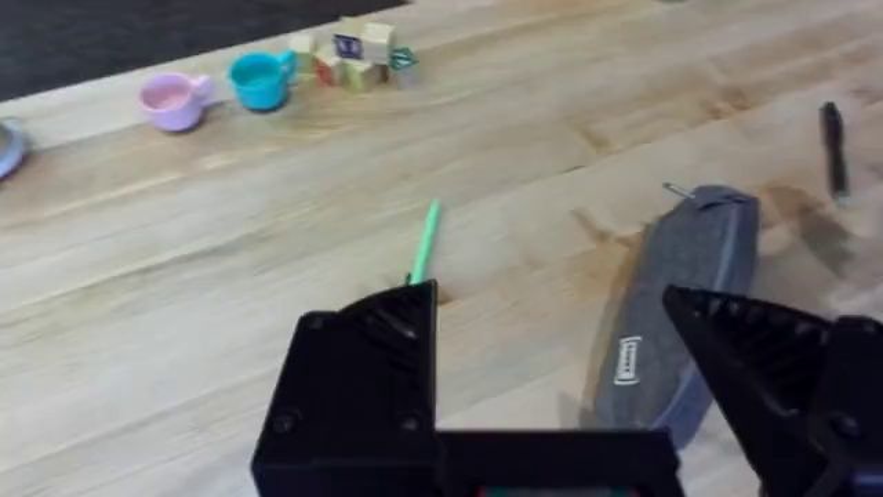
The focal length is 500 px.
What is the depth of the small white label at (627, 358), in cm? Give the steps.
Physical size ≈ 3.6 cm
Edge pixels: (626, 385), (629, 336)
Apparent size = √((629 − 626)² + (385 − 336)²) = 49 px
Depth = focal length × physical size / apparent size = 500 × 3.6 / 49 = 36.7 cm
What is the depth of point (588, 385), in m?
0.417
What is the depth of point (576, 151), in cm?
53.8
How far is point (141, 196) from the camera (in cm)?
49.9
